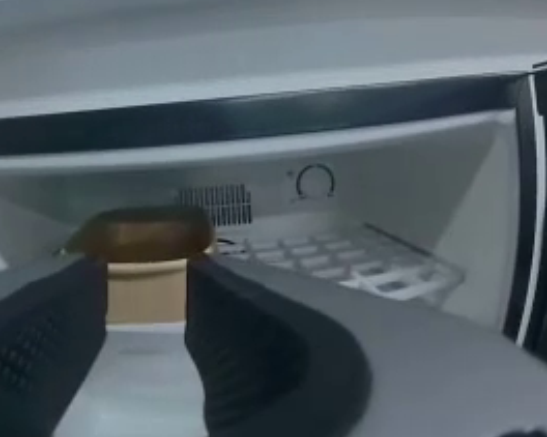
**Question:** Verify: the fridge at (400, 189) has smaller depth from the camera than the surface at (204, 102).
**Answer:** no

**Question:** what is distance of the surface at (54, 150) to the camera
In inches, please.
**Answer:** 5 inches

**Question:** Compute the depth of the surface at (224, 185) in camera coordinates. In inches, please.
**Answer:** 14 inches

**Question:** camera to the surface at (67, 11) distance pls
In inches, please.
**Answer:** 15 inches

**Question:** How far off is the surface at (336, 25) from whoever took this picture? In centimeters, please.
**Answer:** 57 centimeters

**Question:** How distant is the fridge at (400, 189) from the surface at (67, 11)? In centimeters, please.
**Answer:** 59 centimeters

